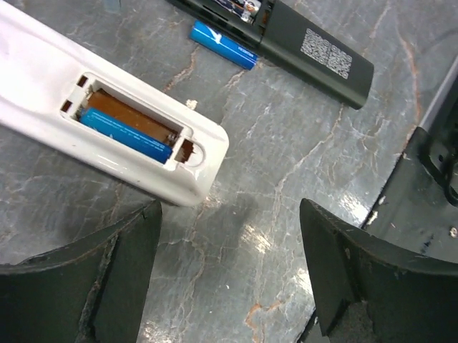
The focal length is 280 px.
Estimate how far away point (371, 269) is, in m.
0.073
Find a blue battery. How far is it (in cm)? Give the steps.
Location: (93, 118)
Edge pixels: (82, 113), (169, 156)
Size in pixels = √((169 − 82)² + (156 − 113)²) = 97 px
Physical size ≈ 4.3 cm
Depth = focal length × physical size ÷ size in pixels = 280 × 4.3 ÷ 97 = 12.4 cm
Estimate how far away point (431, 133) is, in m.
0.244
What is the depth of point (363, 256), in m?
0.078
